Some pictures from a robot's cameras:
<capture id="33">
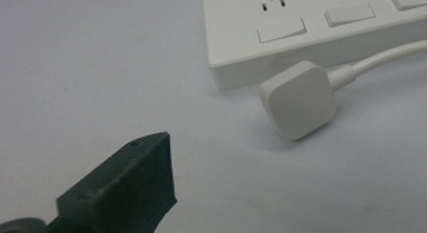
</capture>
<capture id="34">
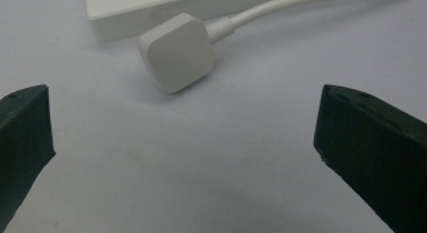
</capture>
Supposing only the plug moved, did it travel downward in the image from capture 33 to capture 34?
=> No
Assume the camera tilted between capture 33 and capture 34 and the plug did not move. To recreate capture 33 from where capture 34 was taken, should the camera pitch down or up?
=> Up
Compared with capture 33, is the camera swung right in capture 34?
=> Yes
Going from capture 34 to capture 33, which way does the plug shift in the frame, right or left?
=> Right
